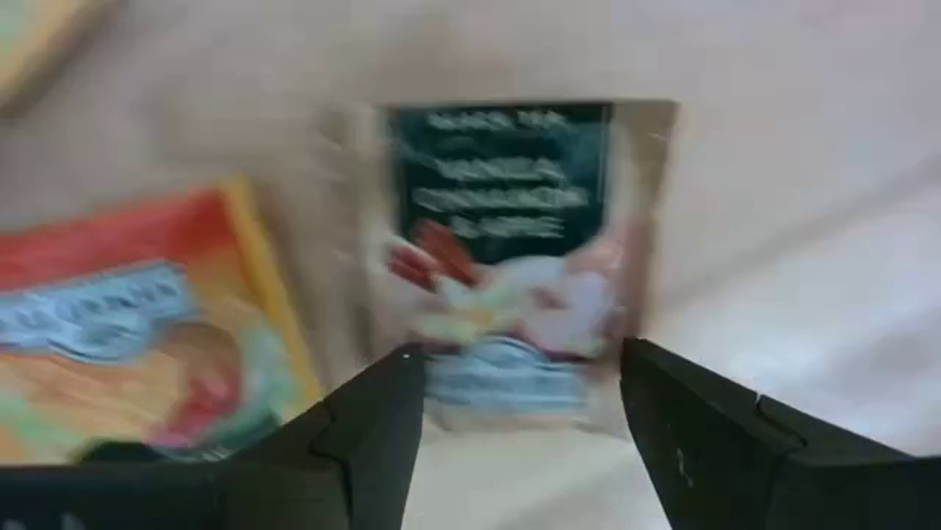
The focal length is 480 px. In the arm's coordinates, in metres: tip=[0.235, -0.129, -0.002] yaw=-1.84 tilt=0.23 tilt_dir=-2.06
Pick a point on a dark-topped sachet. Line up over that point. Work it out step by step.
Dark-topped sachet: pixel (507, 265)
Spot straight below the gripper: (518, 352)
Offset right in the picture ~ -0.003 m
Offset up in the picture ~ 0.024 m
Picture right, in the arm's axes = (cos(yaw), sin(yaw)) = (cos(-1.84), sin(-1.84)) = (-0.266, -0.964)
Picture up, in the arm's axes = (-sin(yaw), cos(yaw)) = (0.964, -0.266)
Move = offset right * picture right + offset up * picture up = -0.003 * (-0.266, -0.964) + 0.024 * (0.964, -0.266) = (0.024, -0.003) m
Goal = tip + move = (0.235, -0.129) + (0.024, -0.003) = (0.259, -0.132) m
Length of the move = sqrt(0.024**2 + (-0.003)**2) = 0.024 m
Lined up already (within 0.02 m)? 0.024 >= 0.02, so no
